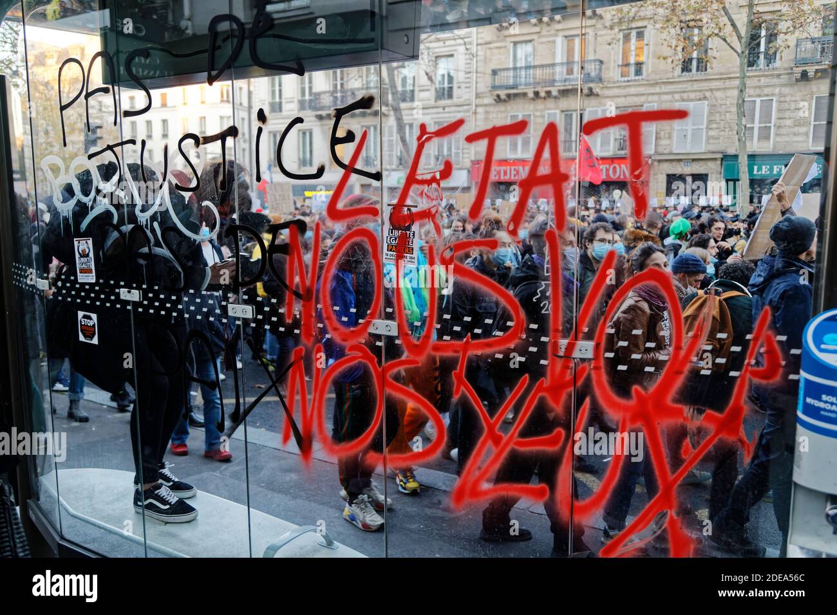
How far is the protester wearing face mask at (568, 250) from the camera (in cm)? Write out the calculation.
Edge pixels: (569, 224), (573, 277)
Physical size ≈ 21.2 cm
Apparent size = √((573 - 569)² + (277 - 224)²) = 53 px
Focal length ≈ 720 px
Depth = focal length × physical size / apparent size = 720 × 21.2 / 53 = 288.0 cm
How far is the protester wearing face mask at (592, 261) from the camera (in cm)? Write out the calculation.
Edge pixels: (608, 222), (602, 310)
Physical size ≈ 34.5 cm
Apparent size = √((608 - 602)² + (310 - 222)²) = 88 px
Depth = focal length × physical size / apparent size = 720 × 34.5 / 88 = 282.3 cm
